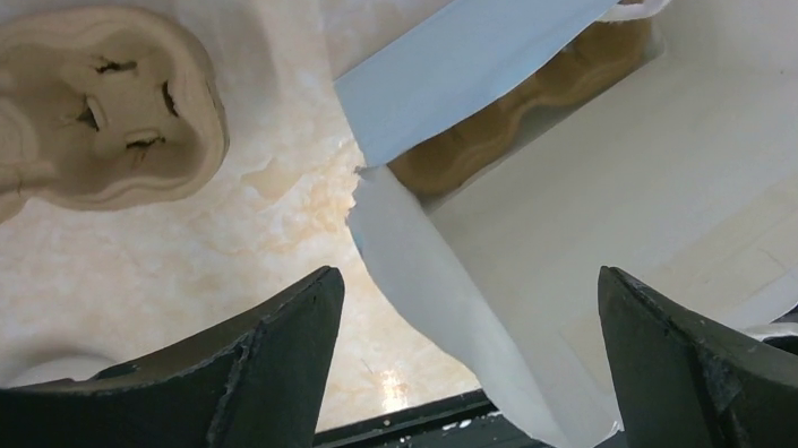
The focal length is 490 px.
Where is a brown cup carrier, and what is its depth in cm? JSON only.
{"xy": [105, 135], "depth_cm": 29.8}
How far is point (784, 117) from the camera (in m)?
0.23
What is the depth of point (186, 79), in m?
0.26
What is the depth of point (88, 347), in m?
0.37
